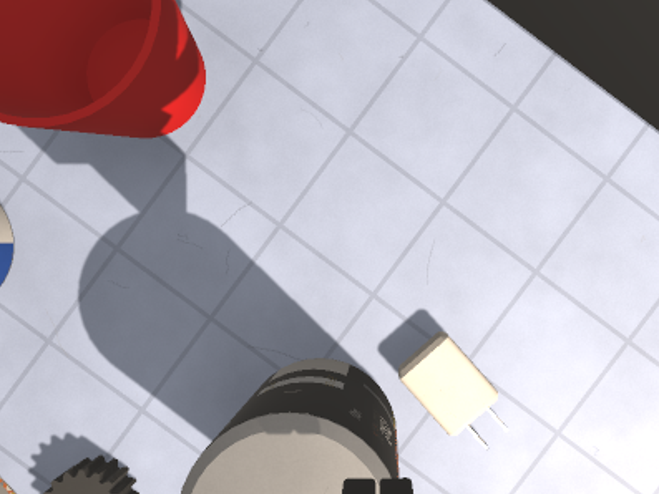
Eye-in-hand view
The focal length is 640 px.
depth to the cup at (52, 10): 11.3 inches
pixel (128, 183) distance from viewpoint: 12.7 inches
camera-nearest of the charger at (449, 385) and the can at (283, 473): The can
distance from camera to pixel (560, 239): 12.0 inches
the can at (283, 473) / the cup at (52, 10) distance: 8.5 inches
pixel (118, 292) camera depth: 12.7 inches
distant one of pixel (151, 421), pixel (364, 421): Pixel (151, 421)
